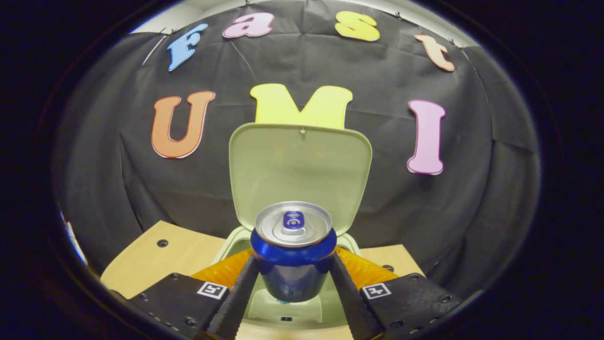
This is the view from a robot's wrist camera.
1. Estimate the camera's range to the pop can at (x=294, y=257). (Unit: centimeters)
9.0
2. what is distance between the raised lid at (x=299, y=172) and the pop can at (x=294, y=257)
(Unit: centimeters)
13.2
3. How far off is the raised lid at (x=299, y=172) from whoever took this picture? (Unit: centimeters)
20.9
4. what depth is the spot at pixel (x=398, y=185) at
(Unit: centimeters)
49.8
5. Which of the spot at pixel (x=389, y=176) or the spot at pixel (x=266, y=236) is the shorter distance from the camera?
spot at pixel (x=266, y=236)
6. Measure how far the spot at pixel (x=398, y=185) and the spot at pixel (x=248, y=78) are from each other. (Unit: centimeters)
67.6
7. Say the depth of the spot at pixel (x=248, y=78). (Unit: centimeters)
47.1
